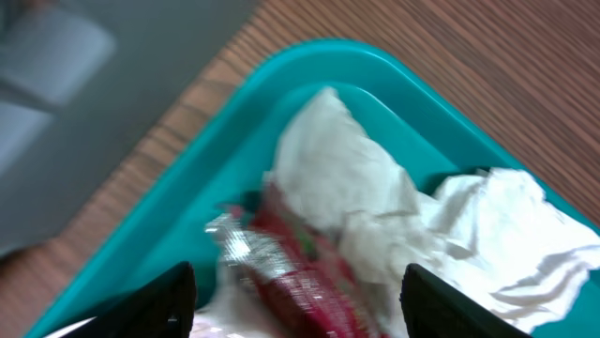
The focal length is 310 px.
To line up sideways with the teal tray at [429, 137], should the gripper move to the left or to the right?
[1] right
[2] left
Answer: 1
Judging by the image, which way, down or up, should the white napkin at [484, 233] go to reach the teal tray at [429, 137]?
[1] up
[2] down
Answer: 1
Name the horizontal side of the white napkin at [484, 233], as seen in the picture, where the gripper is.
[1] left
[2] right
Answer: 1
